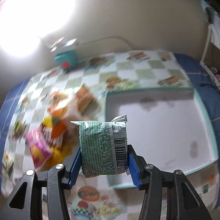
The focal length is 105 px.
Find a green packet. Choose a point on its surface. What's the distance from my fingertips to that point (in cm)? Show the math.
Where the fingertips would meet: at (104, 148), depth ≈ 12.9 cm
Green packet: at (102, 148), depth ≈ 10.5 cm
Ahead = object depth - fingertip depth = 10.5 - 12.9 = -2.4 cm
Right of the fingertips ≈ -0.2 cm
Down from the fingertips ≈ -0.6 cm
Straight-line distance = √(ahead² + right² + down²) = √((-2.4)² + (-0.2)² + (-0.6)²) = 2.5 cm
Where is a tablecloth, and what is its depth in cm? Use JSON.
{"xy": [143, 71], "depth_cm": 33.7}
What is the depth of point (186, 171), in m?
0.170
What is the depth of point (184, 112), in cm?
23.7
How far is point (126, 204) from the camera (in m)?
0.169
